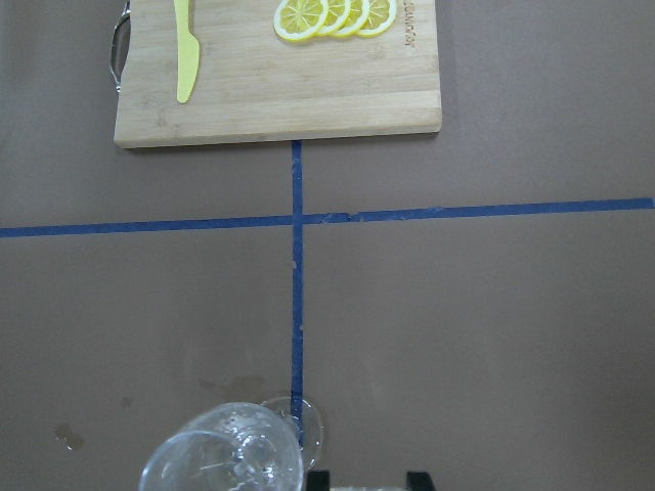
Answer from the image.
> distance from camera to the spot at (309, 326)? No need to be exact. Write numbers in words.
four hundred thirty-three millimetres
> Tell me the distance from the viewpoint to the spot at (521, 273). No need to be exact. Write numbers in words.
four hundred twenty-two millimetres
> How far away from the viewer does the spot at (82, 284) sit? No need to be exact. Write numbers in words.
four hundred seventy millimetres
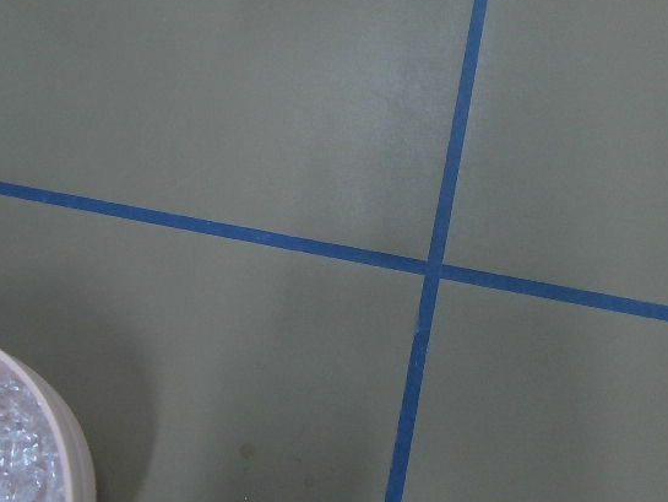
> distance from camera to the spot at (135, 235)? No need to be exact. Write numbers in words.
four hundred five millimetres
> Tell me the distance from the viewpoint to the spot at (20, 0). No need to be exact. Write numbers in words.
four hundred seventy-two millimetres
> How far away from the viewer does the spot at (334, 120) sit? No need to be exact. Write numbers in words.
four hundred twenty-three millimetres
